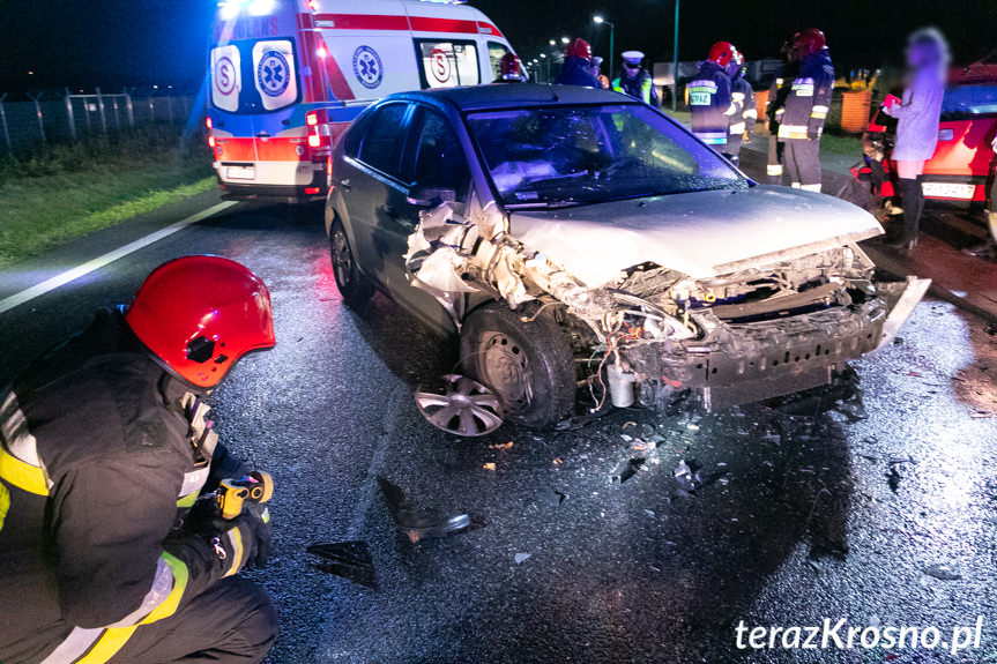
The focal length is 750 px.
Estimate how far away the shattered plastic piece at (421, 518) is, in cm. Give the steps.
Opposite edges: (377, 481), (472, 522)
Real size ≈ 44.4 cm
Size in pixels = √((472 − 377)² + (522 − 481)²) = 103 px
Distance from the camera = focal length × real size / size in pixels = 750 × 44.4 / 103 = 323.3 cm
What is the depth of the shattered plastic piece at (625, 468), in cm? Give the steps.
Opposite edges: (612, 483), (641, 457)
Real size ≈ 18.5 cm
Size in pixels = √((641 − 612)² + (483 − 457)²) = 39 px
Distance from the camera = focal length × real size / size in pixels = 750 × 18.5 / 39 = 355.8 cm
